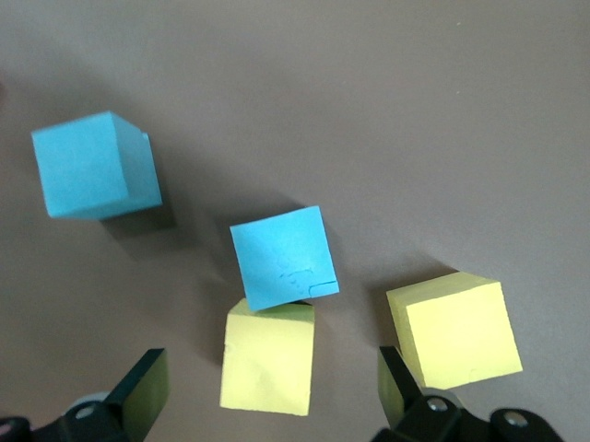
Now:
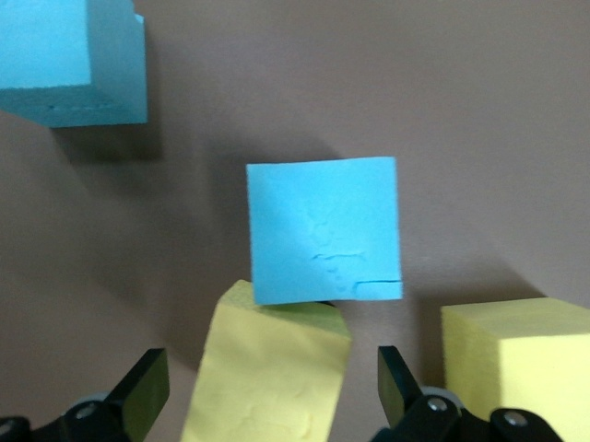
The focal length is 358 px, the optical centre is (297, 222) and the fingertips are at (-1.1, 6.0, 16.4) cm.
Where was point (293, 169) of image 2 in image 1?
[258, 225]
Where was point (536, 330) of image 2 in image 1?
[432, 295]
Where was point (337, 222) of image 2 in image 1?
[291, 252]
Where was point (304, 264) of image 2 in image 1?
[276, 281]
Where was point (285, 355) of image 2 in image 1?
[275, 341]
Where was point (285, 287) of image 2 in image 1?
[266, 298]
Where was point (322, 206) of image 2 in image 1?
[280, 244]
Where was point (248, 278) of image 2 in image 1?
[244, 296]
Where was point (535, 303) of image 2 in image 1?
[446, 277]
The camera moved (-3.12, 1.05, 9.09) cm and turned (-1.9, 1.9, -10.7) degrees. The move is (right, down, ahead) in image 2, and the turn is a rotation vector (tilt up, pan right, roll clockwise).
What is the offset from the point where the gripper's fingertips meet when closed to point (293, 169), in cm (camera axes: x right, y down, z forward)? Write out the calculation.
In image 1: (258, 225)
Lens distortion: small
Corrected for the turn = (258, 225) rotated by (1.9, -1.9, 10.7) degrees = (247, 205)
Disparity in x = 247 − 293 = -46 px
Pixels from centre = 247 − 297 = -50 px
Depth = (focal length × move right − pixels from centre × move ahead) / disparity = (358 × (-3.12) − (-50) × 9.09) / (-46) = (-1116.96 − (-454.5)) / (-46) = -662.46 / (-46) = 14.4 cm
Right of the camera = (x − centre x) × depth / focal length = (293 − 297) × 14.4 / 358 = -0.2 cm
Down from the camera = (y − centre y) × depth / focal length = (169 − 222) × 14.4 / 358 = -2.1 cm
Offset = (right, down, depth) − fingertips = (-0.2, -2.1, 14.4) − (-1.1, 6.0, 16.4) = (0.9, -8.1, -2.0) cm
Would closing now pinch that exact spot? no
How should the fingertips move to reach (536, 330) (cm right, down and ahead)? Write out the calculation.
In image 1: (432, 295)
Lens distortion: small
Corrected for the turn = (432, 295) rotated by (1.9, -1.9, 10.7) degrees = (403, 304)
Disparity in x = 403 − 536 = -133 px
Pixels from centre = 403 − 297 = 106 px
Depth = (focal length × move right − pixels from centre × move ahead) / disparity = (358 × (-3.12) − 106 × 9.09) / (-133) = (-1116.96 − 963.54) / (-133) = -2080.5 / (-133) = 15.6 cm
Right of the camera ≈ 10.6 cm
Down from the camera ≈ 4.8 cm
Offset = (right, down, depth) − fingertips = (10.6, 4.8, 15.6) − (-1.1, 6.0, 16.4) = (11.7, -1.2, -0.8) cm
Would closing now pinch that exact spot? no
